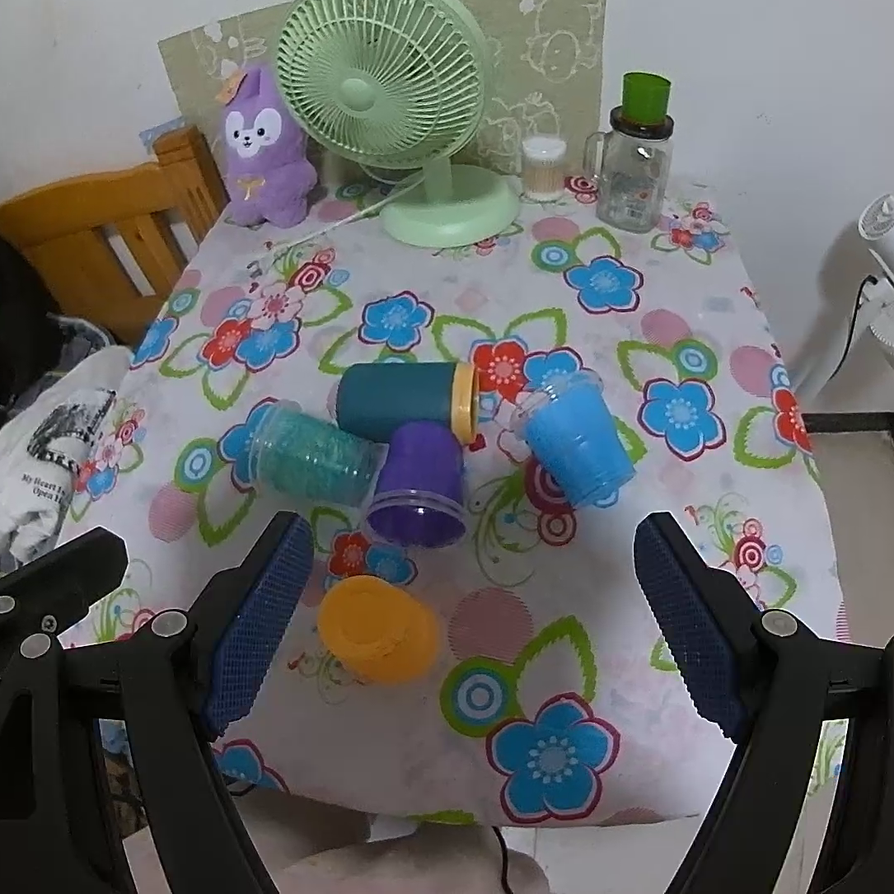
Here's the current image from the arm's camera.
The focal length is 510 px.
If the purple cup located at (409, 471) were nudged slightly to the right from the camera's view, would the purple cup located at (409, 471) and the blue cup located at (565, 423) end up closer together or further apart?
Closer together
For which would a laser rangefinder at the camera measure a longer light flight time: the blue cup located at (565, 423) or the purple plush?
The purple plush
With only rightward moves allowed in the camera's view, which of the purple plush or the purple cup located at (409, 471) should be moved to close the gap between them?
The purple plush
If the purple plush is handed over to where the blue cup located at (565, 423) sits, which way does it travel in the image, right or left?
Right
